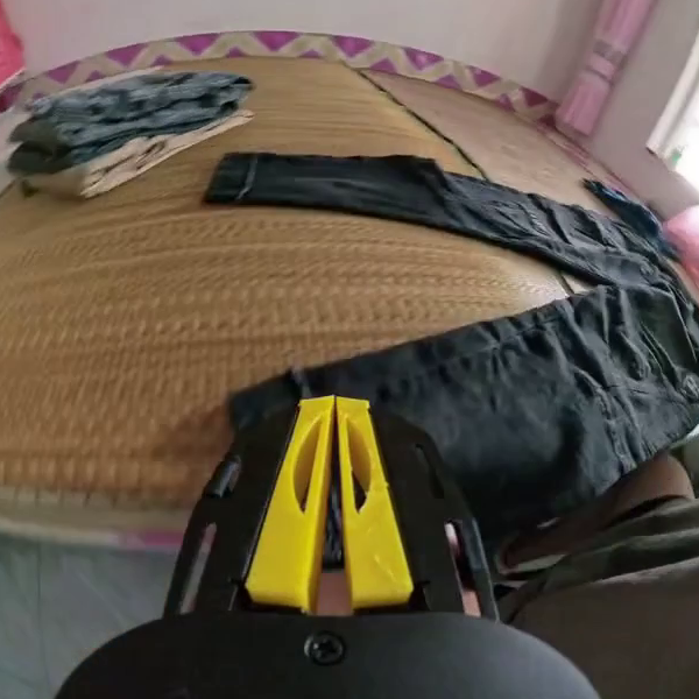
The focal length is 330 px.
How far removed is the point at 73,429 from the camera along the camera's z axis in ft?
0.583

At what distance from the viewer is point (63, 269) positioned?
0.884 ft

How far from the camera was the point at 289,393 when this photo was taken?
0.710 ft

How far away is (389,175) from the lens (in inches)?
18.62

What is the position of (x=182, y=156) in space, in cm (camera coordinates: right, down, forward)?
(-26.7, -32.5, 44.9)

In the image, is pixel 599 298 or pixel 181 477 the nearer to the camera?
pixel 181 477

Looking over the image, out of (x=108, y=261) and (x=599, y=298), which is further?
(x=599, y=298)

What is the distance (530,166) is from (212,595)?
1162 mm

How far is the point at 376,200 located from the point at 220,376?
0.320m

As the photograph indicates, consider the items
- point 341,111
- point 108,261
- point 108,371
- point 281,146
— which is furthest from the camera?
point 341,111

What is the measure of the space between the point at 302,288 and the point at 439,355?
13.6 cm

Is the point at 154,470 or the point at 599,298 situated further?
the point at 599,298

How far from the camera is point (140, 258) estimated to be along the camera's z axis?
0.292 metres

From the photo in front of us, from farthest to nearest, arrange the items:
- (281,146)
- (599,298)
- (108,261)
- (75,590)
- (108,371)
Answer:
(281,146) → (599,298) → (108,261) → (108,371) → (75,590)

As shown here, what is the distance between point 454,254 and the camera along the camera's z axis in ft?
1.247

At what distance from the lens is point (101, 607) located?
0.121 m

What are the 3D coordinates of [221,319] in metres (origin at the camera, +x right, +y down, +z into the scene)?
(-0.105, -0.026, 0.258)

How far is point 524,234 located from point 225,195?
17.06 inches

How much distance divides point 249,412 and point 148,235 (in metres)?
0.258

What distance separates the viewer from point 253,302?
0.275 metres

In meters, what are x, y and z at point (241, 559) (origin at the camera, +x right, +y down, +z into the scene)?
(-0.023, 0.045, 0.059)

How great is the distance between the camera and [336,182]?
43.0cm

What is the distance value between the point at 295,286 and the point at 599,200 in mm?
1149
